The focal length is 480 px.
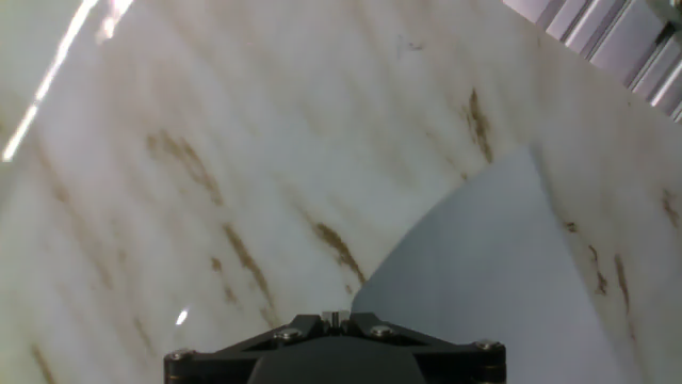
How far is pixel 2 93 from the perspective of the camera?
0.40 m
